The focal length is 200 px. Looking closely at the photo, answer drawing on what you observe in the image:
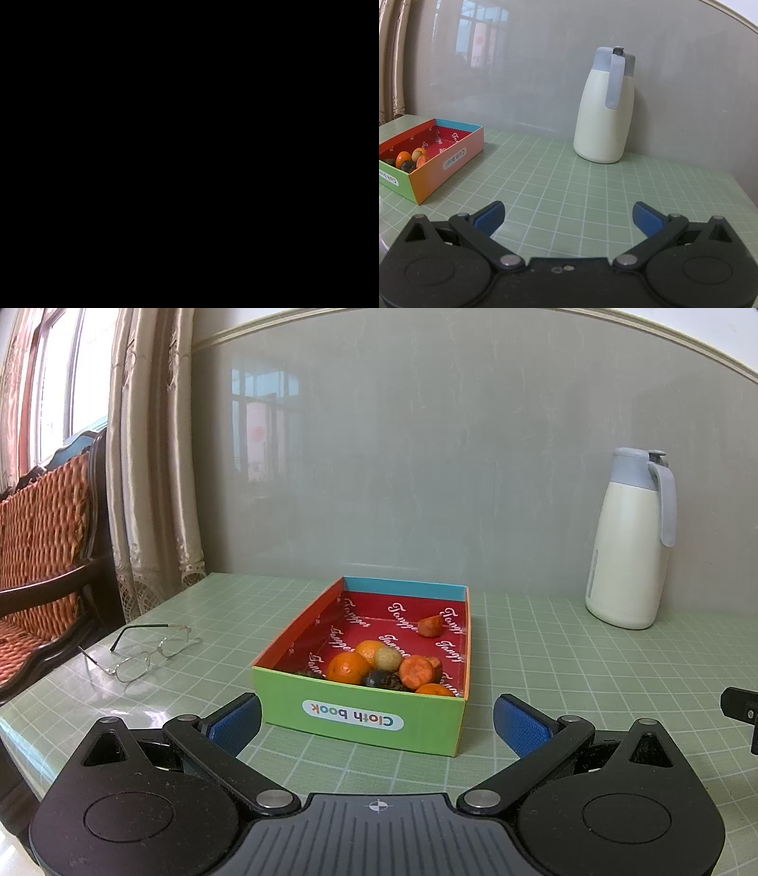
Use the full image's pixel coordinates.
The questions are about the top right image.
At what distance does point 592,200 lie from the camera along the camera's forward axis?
33.1 centimetres

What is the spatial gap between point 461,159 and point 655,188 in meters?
0.404

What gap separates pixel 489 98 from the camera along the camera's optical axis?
582 millimetres

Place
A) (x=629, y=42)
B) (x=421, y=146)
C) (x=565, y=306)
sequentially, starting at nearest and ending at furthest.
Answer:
(x=565, y=306) < (x=421, y=146) < (x=629, y=42)

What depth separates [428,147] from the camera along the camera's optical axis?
1.319ft

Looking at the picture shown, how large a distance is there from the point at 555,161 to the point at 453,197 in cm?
23.3

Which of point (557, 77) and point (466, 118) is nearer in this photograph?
point (557, 77)

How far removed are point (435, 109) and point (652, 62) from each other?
2.509ft

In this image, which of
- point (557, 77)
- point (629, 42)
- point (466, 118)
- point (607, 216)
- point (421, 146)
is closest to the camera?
point (607, 216)

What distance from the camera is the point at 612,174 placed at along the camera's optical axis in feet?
1.377

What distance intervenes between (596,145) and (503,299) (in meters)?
0.415

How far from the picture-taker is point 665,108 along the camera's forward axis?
1.652 feet

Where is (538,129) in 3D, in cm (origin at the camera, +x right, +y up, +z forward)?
(-9.0, 7.4, 59.1)

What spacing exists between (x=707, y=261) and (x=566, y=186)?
31.9 cm

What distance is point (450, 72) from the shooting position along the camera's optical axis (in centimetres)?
56.9

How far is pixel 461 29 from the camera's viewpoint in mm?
504

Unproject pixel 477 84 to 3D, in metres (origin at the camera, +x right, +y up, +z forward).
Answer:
(-0.298, 0.227, 0.570)

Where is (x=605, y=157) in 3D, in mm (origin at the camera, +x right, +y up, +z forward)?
(86, -8, 452)

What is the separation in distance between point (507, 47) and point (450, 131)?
295mm

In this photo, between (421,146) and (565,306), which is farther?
(421,146)

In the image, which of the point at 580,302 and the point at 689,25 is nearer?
the point at 580,302

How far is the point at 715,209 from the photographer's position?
335mm

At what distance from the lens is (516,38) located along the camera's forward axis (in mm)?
499
